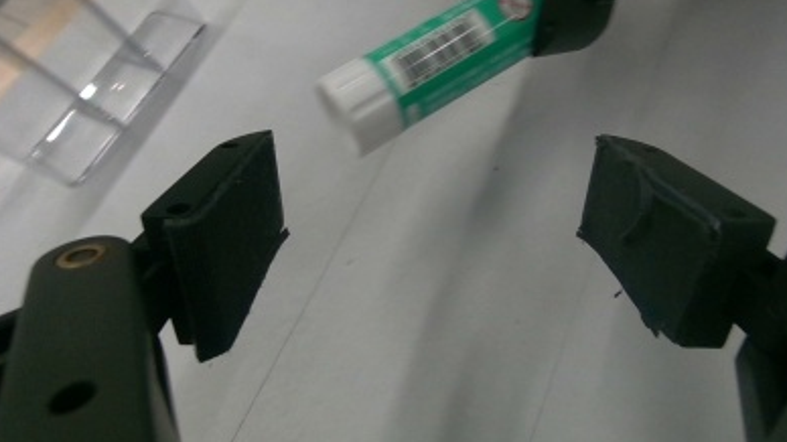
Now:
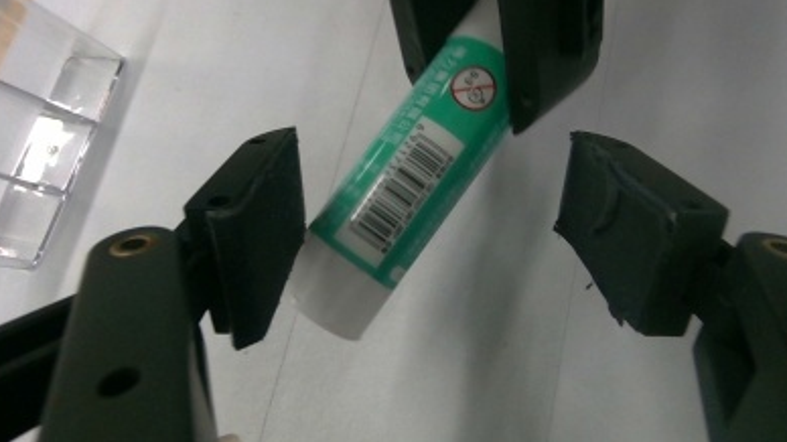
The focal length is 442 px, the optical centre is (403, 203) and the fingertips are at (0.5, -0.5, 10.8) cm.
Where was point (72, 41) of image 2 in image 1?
out of view
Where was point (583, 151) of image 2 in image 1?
[610, 155]
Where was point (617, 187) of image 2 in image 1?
[652, 193]
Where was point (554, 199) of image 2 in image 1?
[577, 205]
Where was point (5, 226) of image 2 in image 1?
[59, 139]
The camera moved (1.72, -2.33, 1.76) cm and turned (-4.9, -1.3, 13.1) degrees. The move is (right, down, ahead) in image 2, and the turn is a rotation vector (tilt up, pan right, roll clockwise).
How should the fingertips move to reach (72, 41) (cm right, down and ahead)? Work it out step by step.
In image 1: out of view, so can't triangulate
Estimated depth ~ 22.5 cm
Right of the camera ~ -17.1 cm
Down from the camera ~ -8.3 cm
Offset = (right, down, depth) - fingertips = (-17.1, -8.3, 22.5) - (0.5, -0.5, 10.8) = (-17.6, -7.8, 11.7) cm
Would closing now pinch that exact spot? no
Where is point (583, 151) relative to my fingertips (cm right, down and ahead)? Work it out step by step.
In image 1: (610, 155)
Lens distortion: small
Corrected for the turn = (610, 155) rotated by (4.9, 1.3, -13.1) degrees = (605, 67)
Shift in y = 67 - 151 = -84 px
Pixels from centre = 67 - 203 = -136 px
Depth = (focal length * move down - pixels from centre * move ahead) / shift = (442 * (-2.33) - (-136) * 1.76) / (-84) = (-1029.86 - (-239.36)) / (-84) = -790.5 / (-84) = 9.4 cm
Right of the camera = (x - centre x) * depth / focal length = (583 - 403) * 9.4 / 442 = 3.8 cm
Down from the camera = (y - centre y) * depth / focal length = (151 - 203) * 9.4 / 442 = -1.1 cm
Offset = (right, down, depth) - fingertips = (3.8, -1.1, 9.4) - (0.5, -0.5, 10.8) = (3.3, -0.6, -1.4) cm
Would closing now pinch that exact spot? maybe
